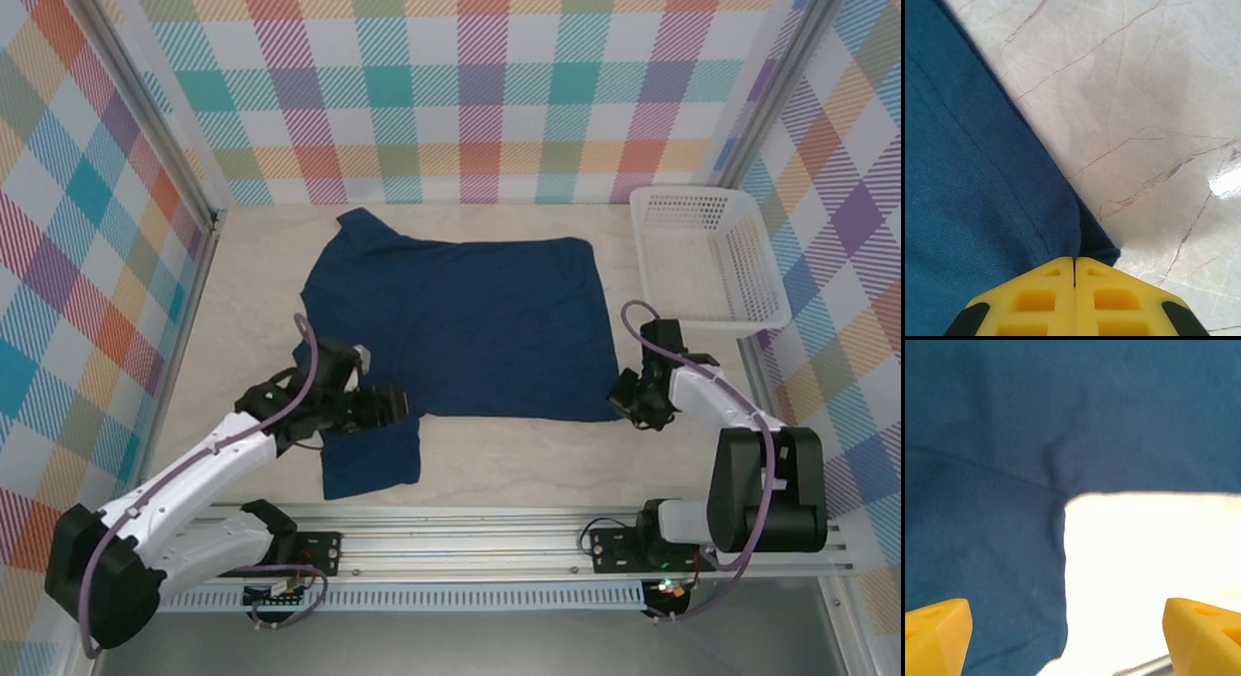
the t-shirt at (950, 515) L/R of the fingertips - left
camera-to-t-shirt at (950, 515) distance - 6.3 inches
